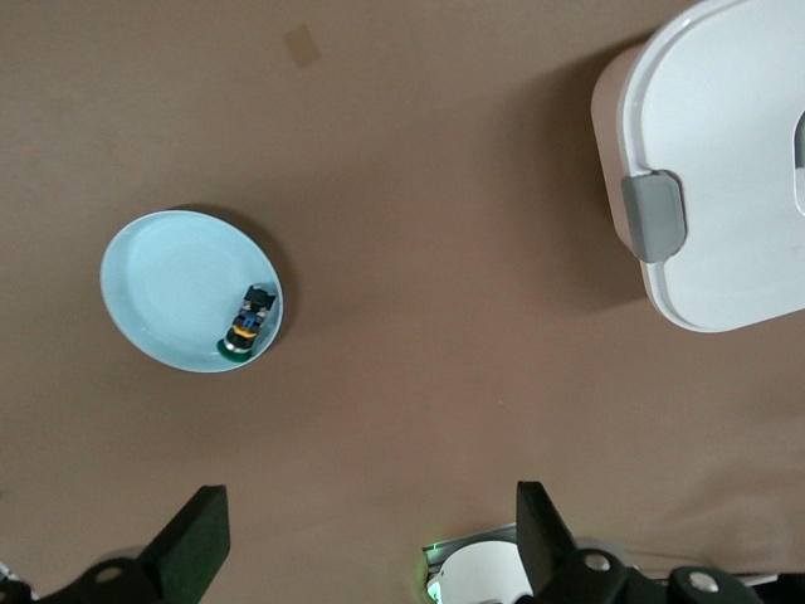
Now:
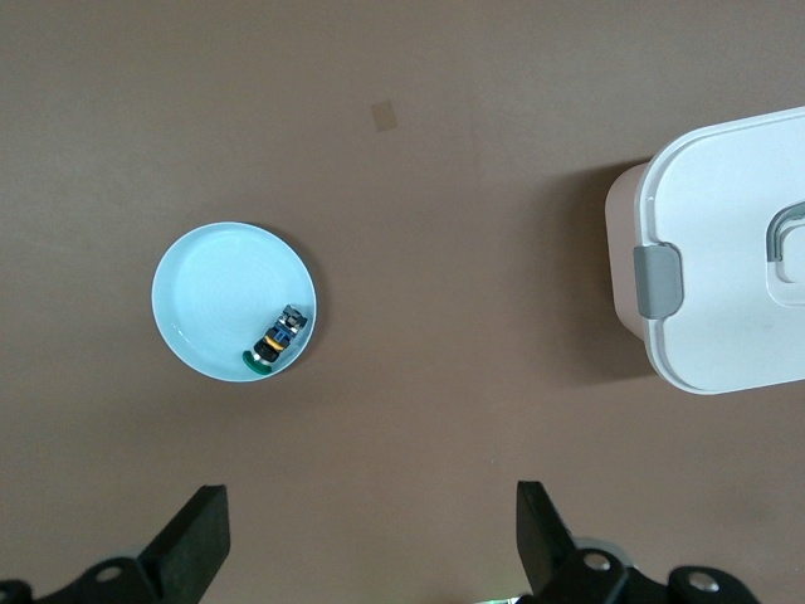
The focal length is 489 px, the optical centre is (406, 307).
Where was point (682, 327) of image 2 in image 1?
[687, 265]
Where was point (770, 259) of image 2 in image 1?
[800, 166]
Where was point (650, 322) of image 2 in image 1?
[649, 265]
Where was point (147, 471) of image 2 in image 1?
[162, 460]
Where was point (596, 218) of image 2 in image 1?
[583, 124]
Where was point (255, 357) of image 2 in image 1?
[229, 348]
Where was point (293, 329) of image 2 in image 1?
[260, 313]
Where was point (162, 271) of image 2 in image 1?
[109, 273]
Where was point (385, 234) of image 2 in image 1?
[337, 190]
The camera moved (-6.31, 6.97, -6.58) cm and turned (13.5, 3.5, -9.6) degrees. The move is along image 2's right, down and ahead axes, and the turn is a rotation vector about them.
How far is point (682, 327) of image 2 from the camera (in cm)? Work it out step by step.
In image 1: (687, 265)
Lens distortion: small
Without the rotation = (687, 265) rotated by (-13.5, -3.5, 9.6) degrees = (647, 425)
Parallax in y = 425 − 327 = 98 px
Pixels from centre = 425 − 307 = 118 px
Depth = (focal length × move down − pixels from centre × move ahead) / parallax = (489 × 6.97 − 118 × (-6.58)) / 98 = (3408.33 − (-776.44)) / 98 = 4184.77 / 98 = 42.7 cm
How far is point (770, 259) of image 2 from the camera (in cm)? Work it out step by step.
In image 1: (800, 166)
Lens distortion: small
Without the rotation = (800, 166) rotated by (-13.5, -3.5, 9.6) degrees = (752, 348)
Parallax in y = 348 − 259 = 89 px
Pixels from centre = 348 − 307 = 41 px
Depth = (focal length × move down − pixels from centre × move ahead) / parallax = (489 × 6.97 − 41 × (-6.58)) / 89 = (3408.33 − (-269.78)) / 89 = 3678.11 / 89 = 41.3 cm
